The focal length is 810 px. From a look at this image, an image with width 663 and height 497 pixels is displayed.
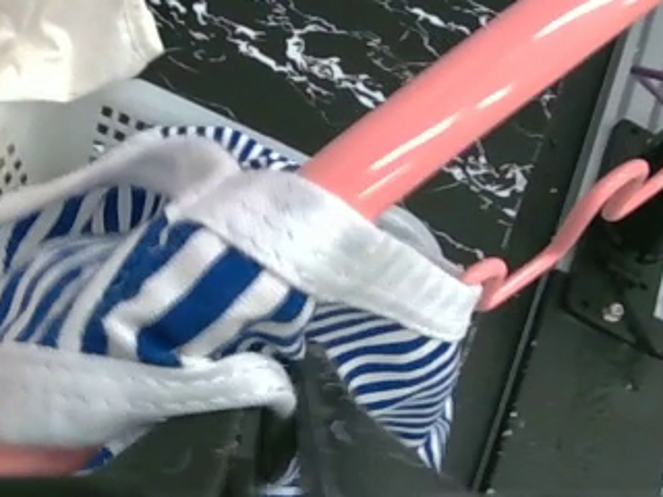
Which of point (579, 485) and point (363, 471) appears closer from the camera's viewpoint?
point (363, 471)

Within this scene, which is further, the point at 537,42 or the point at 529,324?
the point at 529,324

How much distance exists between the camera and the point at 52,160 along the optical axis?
1.537 feet

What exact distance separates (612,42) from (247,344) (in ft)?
2.382

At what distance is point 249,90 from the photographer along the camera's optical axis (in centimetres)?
59.7

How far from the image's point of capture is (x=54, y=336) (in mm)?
111

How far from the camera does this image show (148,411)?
103 millimetres

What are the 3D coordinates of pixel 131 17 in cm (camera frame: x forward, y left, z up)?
(38.3, 9.6, 11.1)

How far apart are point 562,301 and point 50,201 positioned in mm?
505

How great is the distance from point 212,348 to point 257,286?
11 millimetres

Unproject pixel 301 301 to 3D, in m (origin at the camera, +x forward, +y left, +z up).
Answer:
(0.110, 0.004, -0.007)

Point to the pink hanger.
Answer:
(562, 7)

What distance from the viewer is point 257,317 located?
10.9 cm

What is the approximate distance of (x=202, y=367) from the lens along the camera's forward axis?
10.7 centimetres

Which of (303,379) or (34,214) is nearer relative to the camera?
(303,379)

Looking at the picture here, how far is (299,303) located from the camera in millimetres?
110

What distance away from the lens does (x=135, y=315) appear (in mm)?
108

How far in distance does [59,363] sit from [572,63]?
7.9cm
